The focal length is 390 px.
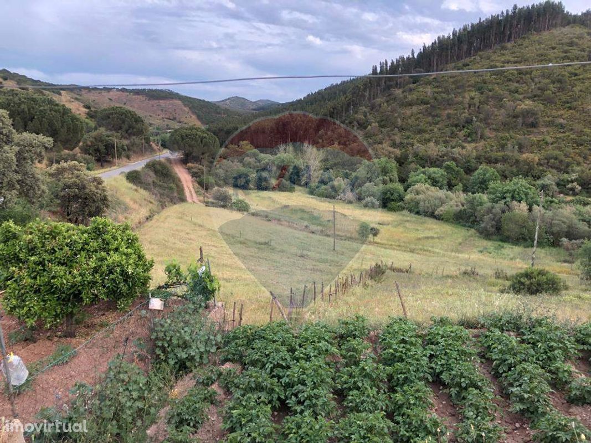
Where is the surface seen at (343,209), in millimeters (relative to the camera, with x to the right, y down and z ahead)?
(867, -224, 7047)

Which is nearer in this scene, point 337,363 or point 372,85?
point 337,363

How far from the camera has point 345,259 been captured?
809 centimetres

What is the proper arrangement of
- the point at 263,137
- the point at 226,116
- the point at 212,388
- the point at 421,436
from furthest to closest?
the point at 226,116 > the point at 263,137 > the point at 212,388 > the point at 421,436

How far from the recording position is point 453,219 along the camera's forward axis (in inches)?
1390

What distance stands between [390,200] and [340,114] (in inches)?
288

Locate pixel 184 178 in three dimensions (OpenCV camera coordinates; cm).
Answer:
(-602, -233, 2128)

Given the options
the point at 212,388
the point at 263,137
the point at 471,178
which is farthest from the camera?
the point at 471,178

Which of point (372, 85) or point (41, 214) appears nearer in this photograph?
point (41, 214)

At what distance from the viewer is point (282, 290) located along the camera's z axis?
8172 millimetres

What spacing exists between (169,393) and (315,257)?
12.1 feet

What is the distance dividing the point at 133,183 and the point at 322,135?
72.5ft

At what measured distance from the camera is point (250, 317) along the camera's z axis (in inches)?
293

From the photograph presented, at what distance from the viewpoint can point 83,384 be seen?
4.32 metres

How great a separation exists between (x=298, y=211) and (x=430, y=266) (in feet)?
47.8

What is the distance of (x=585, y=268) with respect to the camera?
67.0 ft

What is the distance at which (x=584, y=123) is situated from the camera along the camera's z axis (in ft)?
163

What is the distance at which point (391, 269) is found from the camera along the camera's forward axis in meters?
16.8

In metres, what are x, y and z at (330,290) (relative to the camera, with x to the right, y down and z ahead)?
(0.97, 1.89, 10.71)

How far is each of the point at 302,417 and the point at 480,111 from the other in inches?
2398

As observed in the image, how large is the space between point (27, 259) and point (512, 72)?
74.8 meters

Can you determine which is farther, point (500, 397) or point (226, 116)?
point (226, 116)

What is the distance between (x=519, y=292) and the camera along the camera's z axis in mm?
14469
